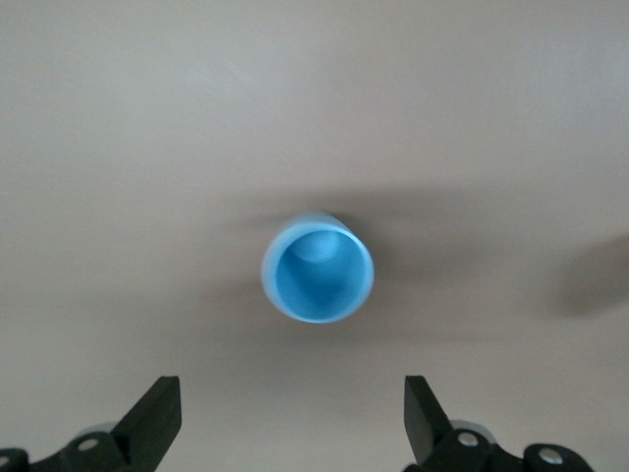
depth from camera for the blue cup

390 mm, roughly.

